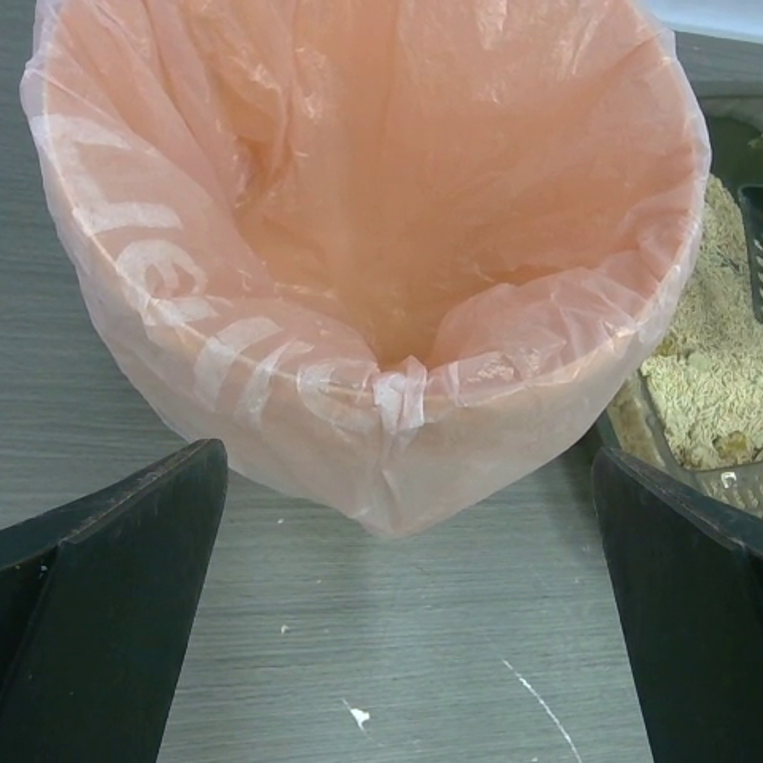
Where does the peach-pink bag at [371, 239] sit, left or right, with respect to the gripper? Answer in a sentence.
The side of the gripper that the peach-pink bag at [371, 239] is on is the left.
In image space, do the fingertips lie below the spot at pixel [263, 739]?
No.
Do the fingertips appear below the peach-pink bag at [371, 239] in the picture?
Yes.
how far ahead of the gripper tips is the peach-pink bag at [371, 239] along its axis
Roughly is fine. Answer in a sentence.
The fingertips would draw even with the peach-pink bag at [371, 239] after a forward move of 24 centimeters.
